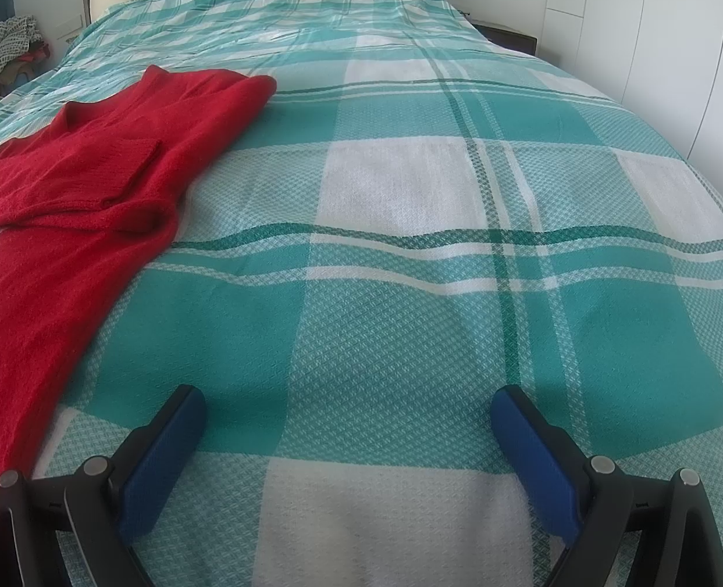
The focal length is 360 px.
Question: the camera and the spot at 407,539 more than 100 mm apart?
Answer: no

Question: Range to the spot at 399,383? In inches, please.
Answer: 4.1

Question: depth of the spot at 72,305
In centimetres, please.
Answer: 11.0

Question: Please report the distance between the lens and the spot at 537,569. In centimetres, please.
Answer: 6.6

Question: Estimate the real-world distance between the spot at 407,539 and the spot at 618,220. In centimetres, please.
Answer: 15.8

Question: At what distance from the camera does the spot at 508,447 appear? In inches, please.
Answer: 3.4

